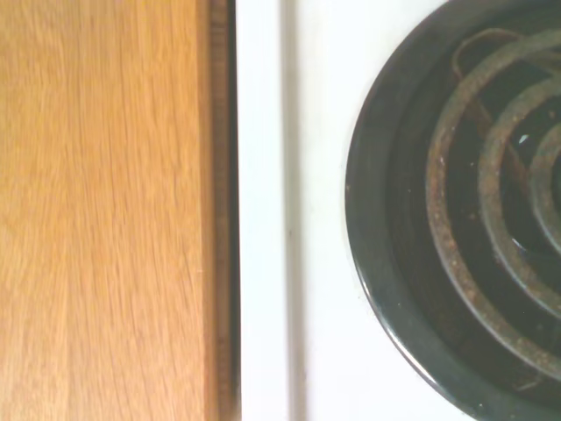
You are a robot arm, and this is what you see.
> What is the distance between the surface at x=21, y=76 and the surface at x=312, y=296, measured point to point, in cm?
They're about 14.6 centimetres apart.
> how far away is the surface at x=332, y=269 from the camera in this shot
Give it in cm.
Its depth is about 21.0 centimetres.
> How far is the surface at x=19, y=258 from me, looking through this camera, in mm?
Roughly 210 millimetres.
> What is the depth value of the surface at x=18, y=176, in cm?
Roughly 21.1 centimetres.
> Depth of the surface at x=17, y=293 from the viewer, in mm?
It's 209 millimetres away.
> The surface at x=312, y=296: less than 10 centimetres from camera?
No
